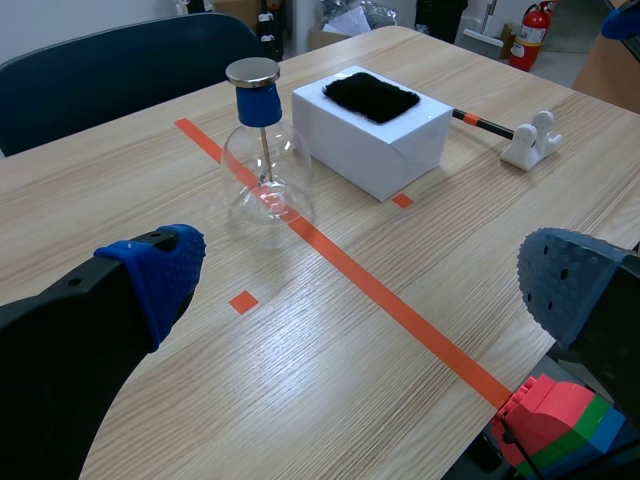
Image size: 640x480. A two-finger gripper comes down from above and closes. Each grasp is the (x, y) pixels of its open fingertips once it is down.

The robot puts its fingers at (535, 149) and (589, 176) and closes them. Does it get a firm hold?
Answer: No

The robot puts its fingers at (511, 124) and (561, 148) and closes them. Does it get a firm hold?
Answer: Yes

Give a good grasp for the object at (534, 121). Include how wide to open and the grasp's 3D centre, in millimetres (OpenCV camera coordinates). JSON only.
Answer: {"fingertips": [[511, 131], [565, 141]], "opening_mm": 65, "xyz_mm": [271, -140, 494]}

